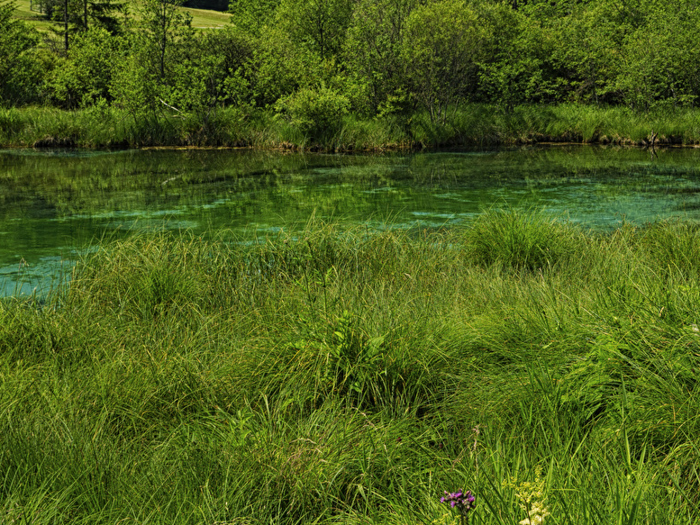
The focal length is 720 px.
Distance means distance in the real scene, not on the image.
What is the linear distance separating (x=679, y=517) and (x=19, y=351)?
5037mm

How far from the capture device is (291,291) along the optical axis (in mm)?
6755

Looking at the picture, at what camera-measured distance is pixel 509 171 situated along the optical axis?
69.9 ft

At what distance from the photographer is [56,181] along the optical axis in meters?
20.2

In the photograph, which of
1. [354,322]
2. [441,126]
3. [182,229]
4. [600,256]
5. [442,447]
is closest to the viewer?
[442,447]

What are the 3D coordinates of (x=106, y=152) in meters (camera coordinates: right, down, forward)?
(-8.21, -4.14, 28.49)

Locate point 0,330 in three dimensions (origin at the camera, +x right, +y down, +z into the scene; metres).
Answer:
(-2.47, 0.44, 6.38)

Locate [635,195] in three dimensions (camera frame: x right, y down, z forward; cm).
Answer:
(661, -150, 1575)

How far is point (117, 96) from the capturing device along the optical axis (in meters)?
31.1

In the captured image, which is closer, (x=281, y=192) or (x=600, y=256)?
(x=600, y=256)

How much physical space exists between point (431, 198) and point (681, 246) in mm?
9213

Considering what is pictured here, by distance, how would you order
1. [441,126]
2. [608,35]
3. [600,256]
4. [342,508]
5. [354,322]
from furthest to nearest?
[608,35] → [441,126] → [600,256] → [354,322] → [342,508]

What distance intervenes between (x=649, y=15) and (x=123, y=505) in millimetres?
40764

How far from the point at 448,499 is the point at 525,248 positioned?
631 centimetres

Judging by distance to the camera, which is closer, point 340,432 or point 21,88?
point 340,432

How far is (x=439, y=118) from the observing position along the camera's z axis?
101 ft

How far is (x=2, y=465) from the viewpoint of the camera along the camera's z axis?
3.72m

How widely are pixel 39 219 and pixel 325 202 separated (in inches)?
196

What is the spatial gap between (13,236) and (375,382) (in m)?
10.2

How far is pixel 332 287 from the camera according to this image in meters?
6.20

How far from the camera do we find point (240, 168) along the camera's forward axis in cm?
2297

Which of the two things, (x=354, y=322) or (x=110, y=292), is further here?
(x=110, y=292)

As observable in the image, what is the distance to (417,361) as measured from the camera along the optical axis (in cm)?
471
